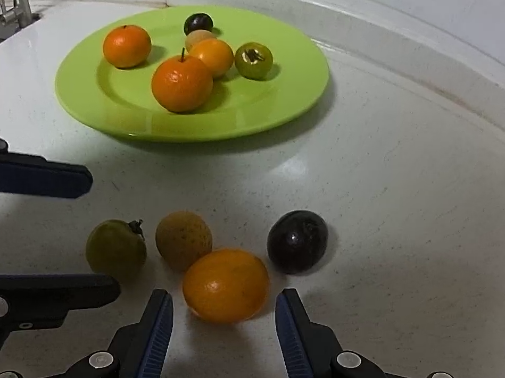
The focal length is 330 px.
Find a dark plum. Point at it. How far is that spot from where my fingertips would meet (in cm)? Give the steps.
Where the fingertips would meet: pixel (226, 299), depth ≈ 12.9 cm
Dark plum: pixel (297, 242), depth ≈ 13.8 cm
Ahead = object depth - fingertip depth = 13.8 - 12.9 = 0.9 cm
Right of the fingertips ≈ 3.0 cm
Down from the fingertips ≈ -2.2 cm
Straight-line distance = √(ahead² + right² + down²) = √(0.9² + 3.0² + (-2.2)²) = 3.8 cm
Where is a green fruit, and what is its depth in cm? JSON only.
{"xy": [116, 251], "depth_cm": 13.2}
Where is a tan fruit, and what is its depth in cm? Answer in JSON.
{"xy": [183, 239], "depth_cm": 13.9}
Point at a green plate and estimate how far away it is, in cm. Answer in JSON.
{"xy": [294, 100], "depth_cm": 20.6}
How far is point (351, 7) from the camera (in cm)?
26.2
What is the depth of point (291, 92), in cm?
21.6
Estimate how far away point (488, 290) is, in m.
0.146
